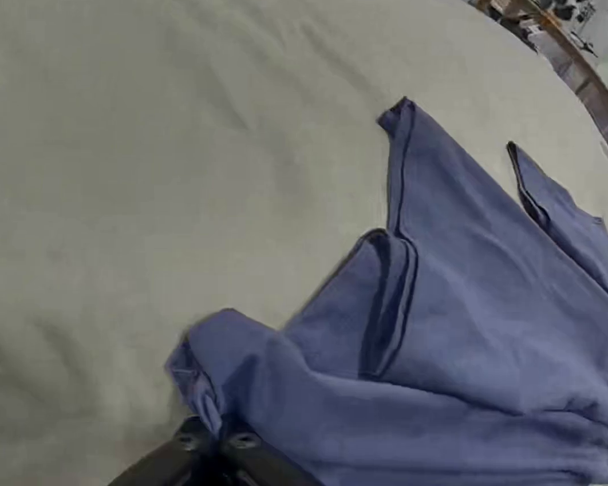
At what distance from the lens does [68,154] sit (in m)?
0.123

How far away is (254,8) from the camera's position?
0.798 ft

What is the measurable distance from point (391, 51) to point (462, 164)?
14.4 cm

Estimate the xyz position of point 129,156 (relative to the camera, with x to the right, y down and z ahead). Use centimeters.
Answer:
(-7.9, -4.3, 13.5)

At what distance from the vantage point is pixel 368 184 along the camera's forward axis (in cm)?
19.1

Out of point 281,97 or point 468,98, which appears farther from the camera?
point 468,98

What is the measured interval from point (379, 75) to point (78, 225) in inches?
9.86

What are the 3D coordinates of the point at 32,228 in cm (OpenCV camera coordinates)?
(-11.3, -0.9, 10.5)

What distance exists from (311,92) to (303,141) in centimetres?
4.9

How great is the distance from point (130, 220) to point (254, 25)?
19.9 cm

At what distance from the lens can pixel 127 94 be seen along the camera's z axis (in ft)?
0.492

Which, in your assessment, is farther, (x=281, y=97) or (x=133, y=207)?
(x=281, y=97)

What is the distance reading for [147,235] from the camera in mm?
125

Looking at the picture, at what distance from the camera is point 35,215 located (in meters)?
0.107

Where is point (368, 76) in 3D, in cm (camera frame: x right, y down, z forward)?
(5.9, -13.3, 24.6)

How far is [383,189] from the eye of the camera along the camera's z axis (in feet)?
0.657

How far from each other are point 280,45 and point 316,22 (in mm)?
80

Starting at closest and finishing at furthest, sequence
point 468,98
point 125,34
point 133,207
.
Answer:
point 133,207, point 125,34, point 468,98

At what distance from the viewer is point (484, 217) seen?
22.6 cm

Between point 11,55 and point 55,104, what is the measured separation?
7.7cm

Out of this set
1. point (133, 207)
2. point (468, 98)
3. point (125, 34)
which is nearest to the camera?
point (133, 207)

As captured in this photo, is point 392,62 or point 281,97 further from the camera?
point 392,62

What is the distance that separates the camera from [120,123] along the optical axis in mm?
140
